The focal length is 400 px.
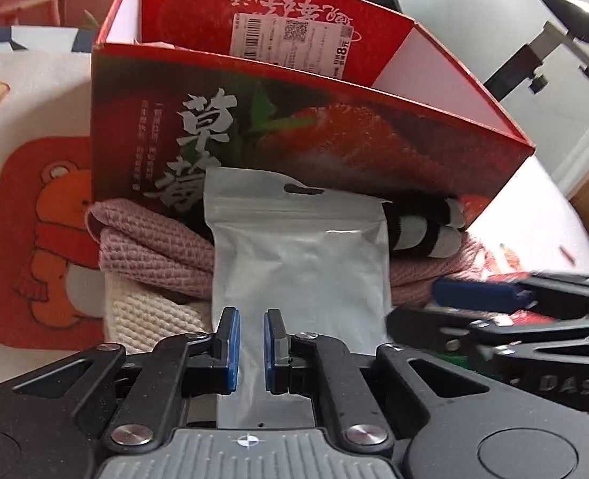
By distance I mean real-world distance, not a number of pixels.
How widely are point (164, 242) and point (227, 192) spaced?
4.2cm

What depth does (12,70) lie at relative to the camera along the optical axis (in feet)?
0.971

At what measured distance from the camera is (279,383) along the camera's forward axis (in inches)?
4.02

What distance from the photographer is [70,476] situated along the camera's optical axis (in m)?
0.045

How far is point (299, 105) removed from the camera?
0.191 meters

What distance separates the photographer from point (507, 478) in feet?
0.157

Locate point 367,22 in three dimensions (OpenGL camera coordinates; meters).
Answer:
(0.085, 0.234, -0.379)

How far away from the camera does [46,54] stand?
328 millimetres

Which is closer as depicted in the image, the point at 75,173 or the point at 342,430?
the point at 342,430

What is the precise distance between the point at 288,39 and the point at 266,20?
0.033 metres

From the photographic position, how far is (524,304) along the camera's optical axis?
0.615 ft

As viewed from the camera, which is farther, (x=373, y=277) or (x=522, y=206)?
(x=522, y=206)

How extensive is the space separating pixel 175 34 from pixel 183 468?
39.2cm

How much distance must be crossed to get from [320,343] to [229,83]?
0.416 ft

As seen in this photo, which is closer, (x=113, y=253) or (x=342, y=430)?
(x=342, y=430)

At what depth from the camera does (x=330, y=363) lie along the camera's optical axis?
0.094 metres

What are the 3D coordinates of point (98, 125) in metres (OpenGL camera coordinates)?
(-0.096, 0.056, -0.173)

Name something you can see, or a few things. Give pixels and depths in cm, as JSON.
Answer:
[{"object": "red box", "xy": [310, 130], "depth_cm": 20.6}]
